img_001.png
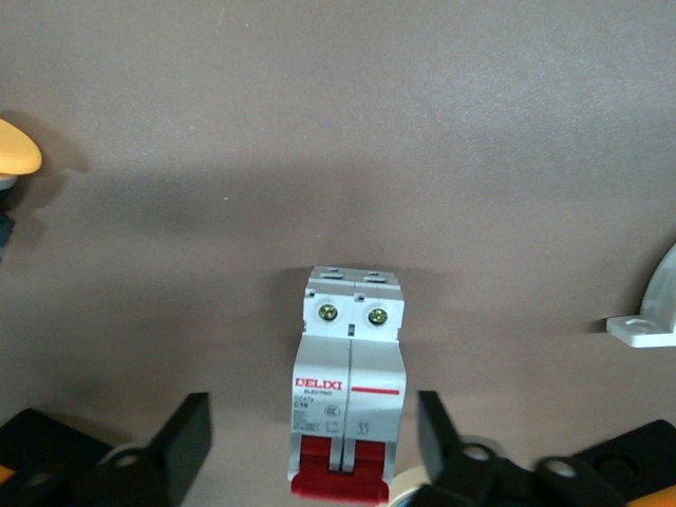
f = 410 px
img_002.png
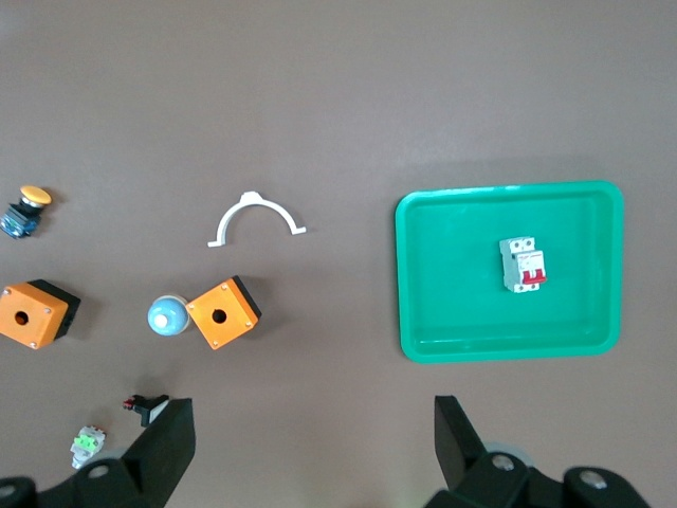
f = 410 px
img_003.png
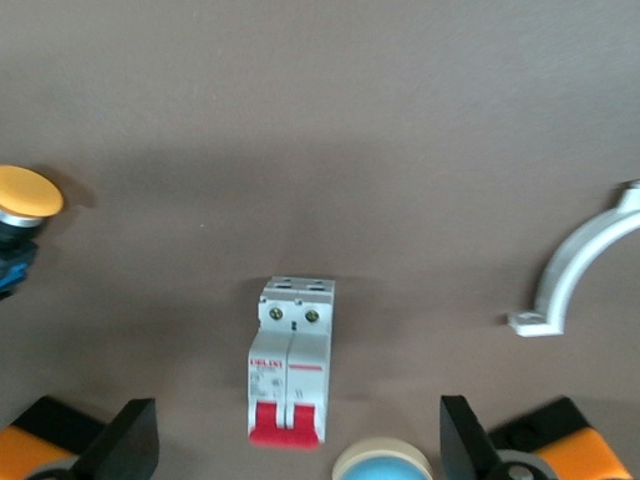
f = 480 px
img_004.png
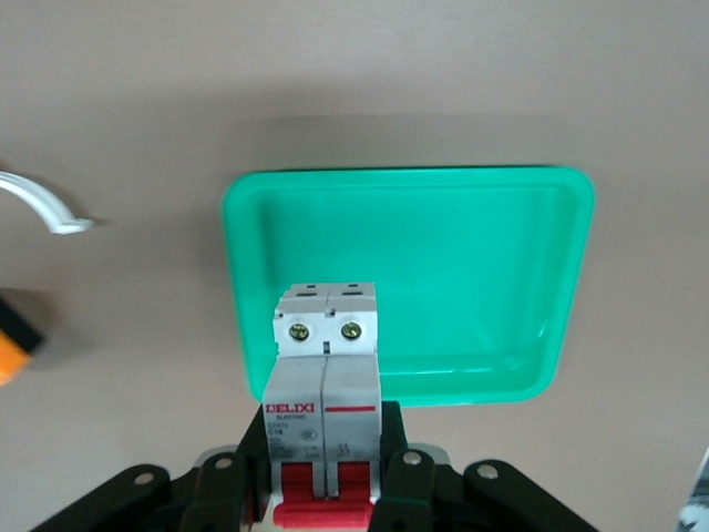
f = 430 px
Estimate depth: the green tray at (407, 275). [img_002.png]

618 mm

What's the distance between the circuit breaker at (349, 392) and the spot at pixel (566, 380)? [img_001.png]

123 mm

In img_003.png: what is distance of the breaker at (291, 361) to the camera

216 mm

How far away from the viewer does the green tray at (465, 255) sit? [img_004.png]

428 mm

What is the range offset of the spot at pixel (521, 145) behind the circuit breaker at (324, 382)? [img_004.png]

250 mm

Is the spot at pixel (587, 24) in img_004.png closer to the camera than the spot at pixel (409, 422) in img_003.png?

no

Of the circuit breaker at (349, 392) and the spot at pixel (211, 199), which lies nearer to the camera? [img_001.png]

the circuit breaker at (349, 392)

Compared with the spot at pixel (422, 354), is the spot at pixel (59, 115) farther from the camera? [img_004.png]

no

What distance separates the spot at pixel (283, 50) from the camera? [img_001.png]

160 mm

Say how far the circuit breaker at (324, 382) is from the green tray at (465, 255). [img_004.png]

321 mm

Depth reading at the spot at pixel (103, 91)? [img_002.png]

611 mm

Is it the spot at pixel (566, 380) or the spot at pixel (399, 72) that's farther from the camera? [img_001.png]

the spot at pixel (566, 380)

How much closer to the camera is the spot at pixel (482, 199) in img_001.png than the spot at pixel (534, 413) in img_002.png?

489 mm

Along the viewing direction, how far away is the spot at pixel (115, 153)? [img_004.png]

374 mm

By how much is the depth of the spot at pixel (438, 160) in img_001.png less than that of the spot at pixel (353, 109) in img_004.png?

197 mm

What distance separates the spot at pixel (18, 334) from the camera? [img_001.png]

196 mm

